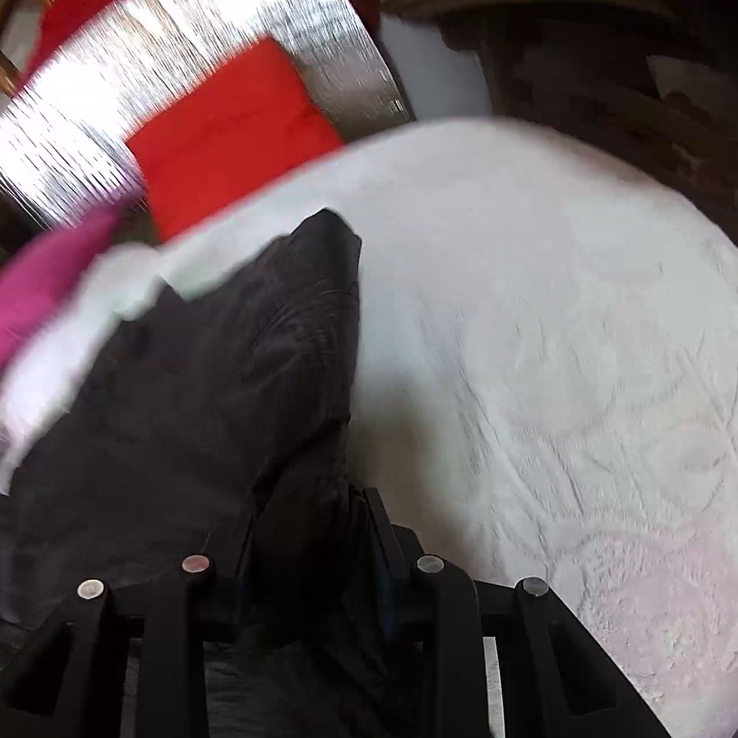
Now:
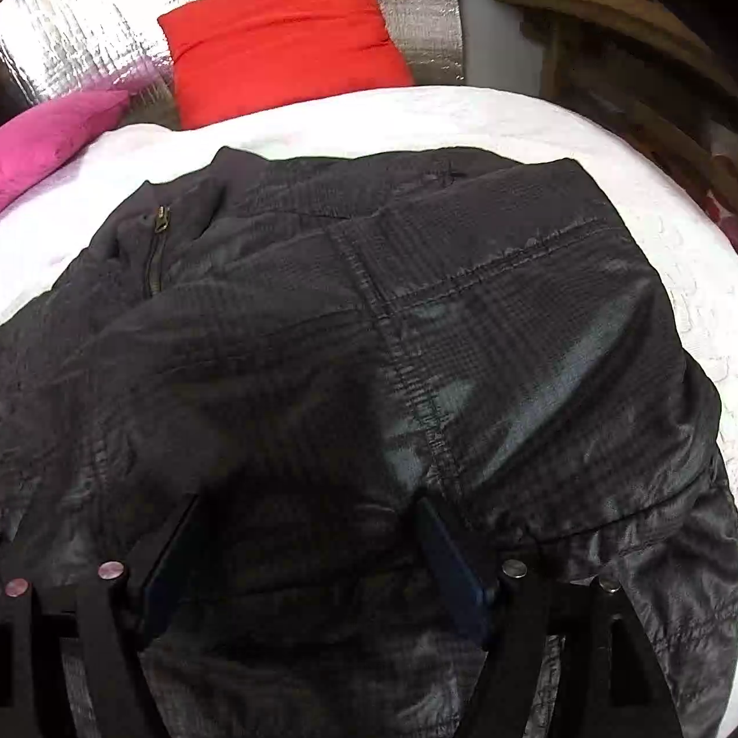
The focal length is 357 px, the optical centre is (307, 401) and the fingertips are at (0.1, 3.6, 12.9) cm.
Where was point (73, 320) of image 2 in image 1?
[72, 436]
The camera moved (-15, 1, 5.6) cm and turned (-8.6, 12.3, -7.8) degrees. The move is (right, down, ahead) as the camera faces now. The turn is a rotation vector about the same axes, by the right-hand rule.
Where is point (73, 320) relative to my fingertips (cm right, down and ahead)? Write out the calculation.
Same point in image 1: (72, 436)
Lens distortion: too large to triangulate
Depth by eye ≈ 19.5 cm
Right of the camera ≈ -15.5 cm
Down from the camera ≈ -5.3 cm
Offset = (right, down, depth) - fingertips = (-15.5, -5.3, 19.5) - (0.1, 3.6, 12.9) = (-15.6, -8.9, 6.6) cm
Between the fingers? no
